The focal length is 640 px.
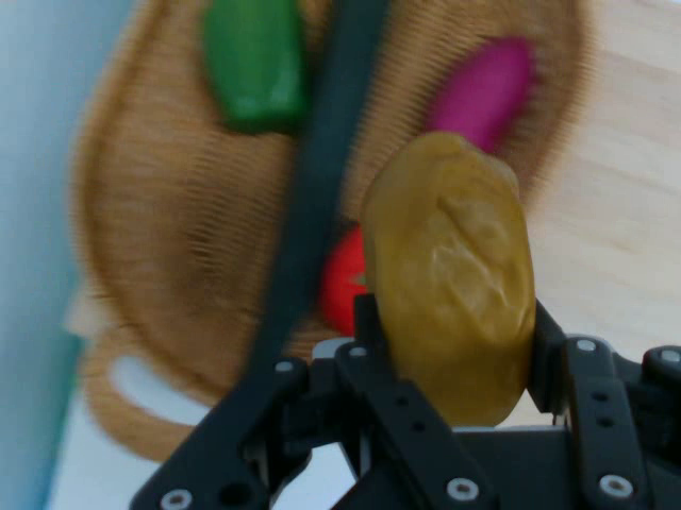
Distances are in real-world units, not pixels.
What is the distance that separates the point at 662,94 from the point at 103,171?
369mm

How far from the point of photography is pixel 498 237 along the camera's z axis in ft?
0.52

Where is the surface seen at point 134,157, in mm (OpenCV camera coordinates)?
(-140, -66, 440)

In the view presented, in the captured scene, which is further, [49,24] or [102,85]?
[49,24]

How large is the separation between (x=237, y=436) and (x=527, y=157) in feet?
1.06

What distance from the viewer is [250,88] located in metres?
0.40

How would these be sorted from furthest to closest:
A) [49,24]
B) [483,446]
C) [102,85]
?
[49,24], [102,85], [483,446]

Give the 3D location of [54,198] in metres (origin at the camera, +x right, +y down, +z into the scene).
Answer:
(-0.210, -0.041, 0.477)

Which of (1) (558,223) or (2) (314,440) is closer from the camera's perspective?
(2) (314,440)

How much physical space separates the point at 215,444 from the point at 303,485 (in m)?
0.33

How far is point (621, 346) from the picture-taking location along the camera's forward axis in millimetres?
404

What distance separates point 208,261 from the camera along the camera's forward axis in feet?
1.45

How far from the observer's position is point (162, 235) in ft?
1.45

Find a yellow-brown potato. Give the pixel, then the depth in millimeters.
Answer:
[453,276], 158 millimeters

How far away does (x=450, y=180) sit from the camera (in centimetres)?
16.5

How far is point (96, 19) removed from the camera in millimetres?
485

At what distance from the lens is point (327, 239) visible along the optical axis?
0.38 metres
